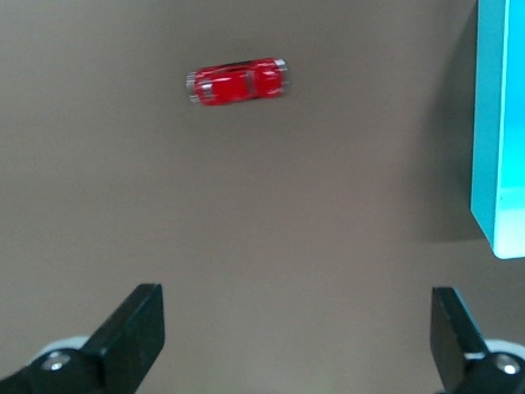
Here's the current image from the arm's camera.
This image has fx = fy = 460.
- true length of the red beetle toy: 12.4 cm
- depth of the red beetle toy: 53.3 cm
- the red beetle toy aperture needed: 4.5 cm
